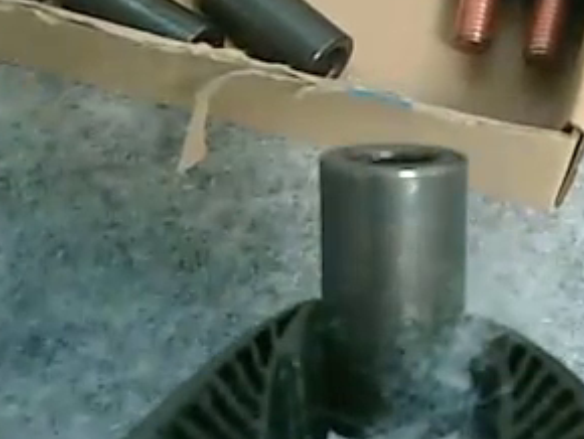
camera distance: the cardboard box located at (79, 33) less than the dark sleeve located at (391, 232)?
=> nope
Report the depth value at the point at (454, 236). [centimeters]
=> 10.6 cm
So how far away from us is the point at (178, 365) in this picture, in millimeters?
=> 211 mm
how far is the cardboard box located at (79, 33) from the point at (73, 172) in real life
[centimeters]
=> 4.8 cm
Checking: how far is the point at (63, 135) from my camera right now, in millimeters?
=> 232 mm
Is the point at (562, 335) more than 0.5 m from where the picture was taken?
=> nope
